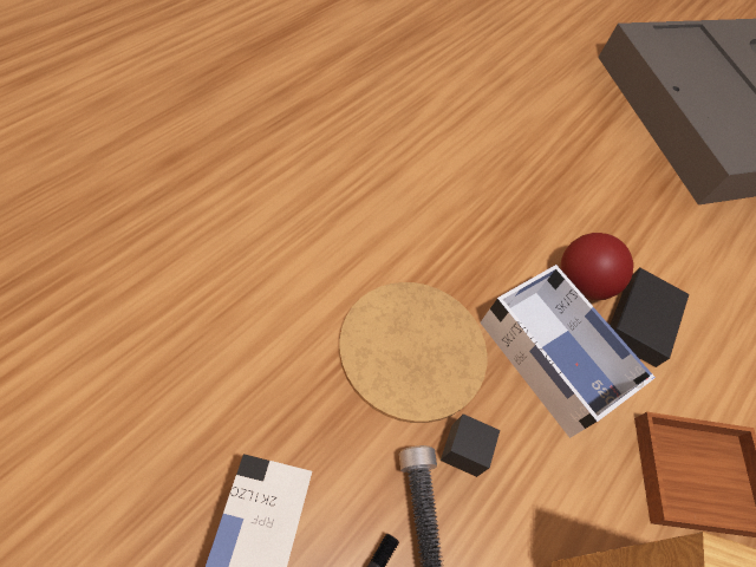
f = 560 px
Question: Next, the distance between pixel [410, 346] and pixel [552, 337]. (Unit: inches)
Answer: 3.6

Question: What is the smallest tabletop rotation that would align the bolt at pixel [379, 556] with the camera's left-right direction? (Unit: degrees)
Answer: 57

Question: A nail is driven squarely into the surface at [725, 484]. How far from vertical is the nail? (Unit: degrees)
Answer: 0

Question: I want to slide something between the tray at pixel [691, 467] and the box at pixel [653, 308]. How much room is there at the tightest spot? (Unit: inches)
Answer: 1.4

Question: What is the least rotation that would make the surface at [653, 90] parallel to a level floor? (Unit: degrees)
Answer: 90

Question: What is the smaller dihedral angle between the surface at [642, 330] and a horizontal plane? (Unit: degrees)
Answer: 0

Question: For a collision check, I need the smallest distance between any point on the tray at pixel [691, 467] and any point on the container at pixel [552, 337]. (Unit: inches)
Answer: 0.5

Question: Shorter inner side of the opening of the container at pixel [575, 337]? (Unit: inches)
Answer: 1.7

